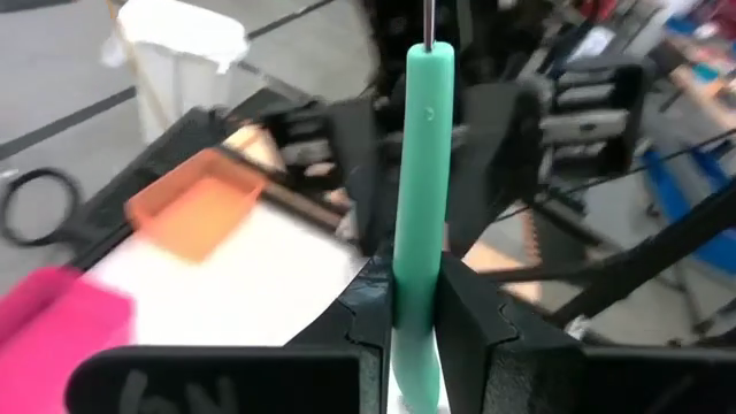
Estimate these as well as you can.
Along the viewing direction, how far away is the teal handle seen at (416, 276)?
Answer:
From the lens, the teal handle seen at (416, 276) is about 9.0 centimetres away.
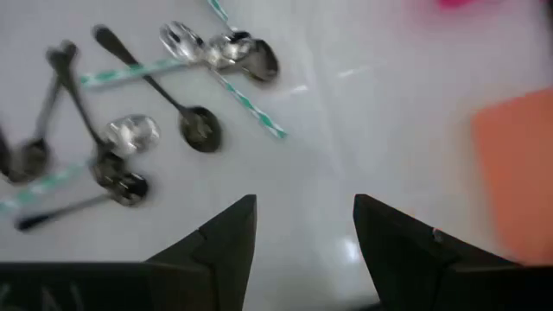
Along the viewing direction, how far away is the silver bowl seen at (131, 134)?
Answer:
From the lens, the silver bowl seen at (131, 134) is about 31.7 centimetres away.
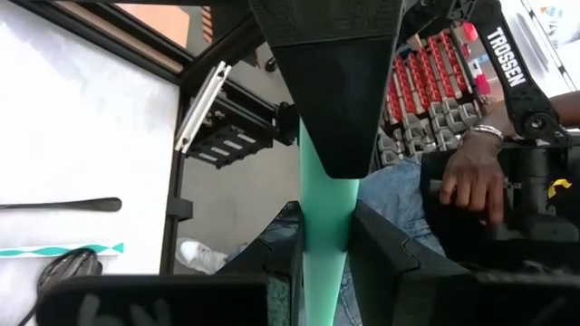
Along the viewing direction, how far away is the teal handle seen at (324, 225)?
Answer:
From the lens, the teal handle seen at (324, 225) is about 9.8 centimetres away.
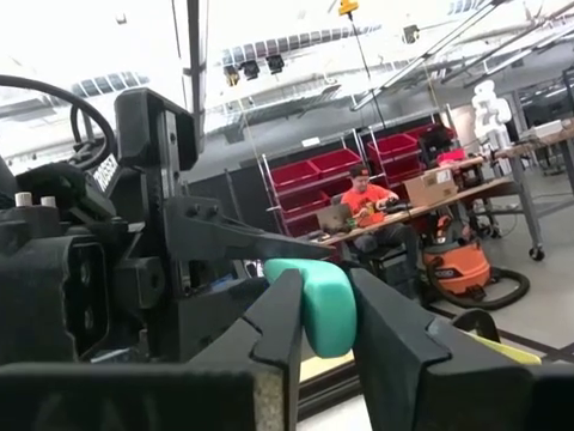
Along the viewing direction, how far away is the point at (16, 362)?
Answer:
From the lens, the point at (16, 362) is about 13.2 centimetres away.
